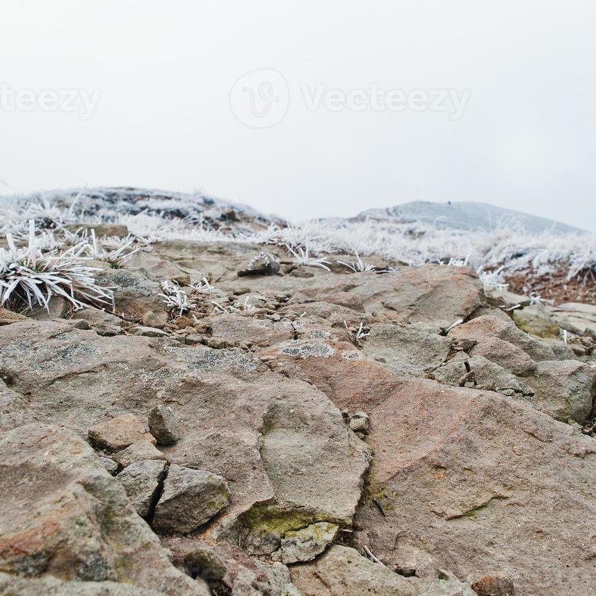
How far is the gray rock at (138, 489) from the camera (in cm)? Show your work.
Endpoints: (146, 459), (146, 519)
Actual size: about 6.3 cm
Size in pixels = 519 - 459 = 60 px
Focal length: about 630 px
Depth = focal length * actual size / size in pixels = 630 * 6.3 / 60 = 66.2 cm
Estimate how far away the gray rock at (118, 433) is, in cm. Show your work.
Endpoints: (90, 443), (143, 425)
Actual size: about 6.7 cm
Size in pixels = sqrt((143 - 90)^2 + (443 - 425)^2) = 56 px
Depth = focal length * actual size / size in pixels = 630 * 6.7 / 56 = 75.4 cm
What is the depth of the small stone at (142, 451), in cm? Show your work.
Endpoints: (113, 458), (160, 450)
Actual size: about 5.4 cm
Size in pixels = sqrt((160 - 113)^2 + (458 - 450)^2) = 48 px
Depth = focal length * actual size / size in pixels = 630 * 5.4 / 48 = 70.9 cm
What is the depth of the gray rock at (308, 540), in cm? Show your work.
Endpoints: (277, 552), (337, 534)
Actual size: about 6.8 cm
Size in pixels = sqrt((337 - 277)^2 + (552 - 534)^2) = 63 px
Depth = focal length * actual size / size in pixels = 630 * 6.8 / 63 = 68.0 cm
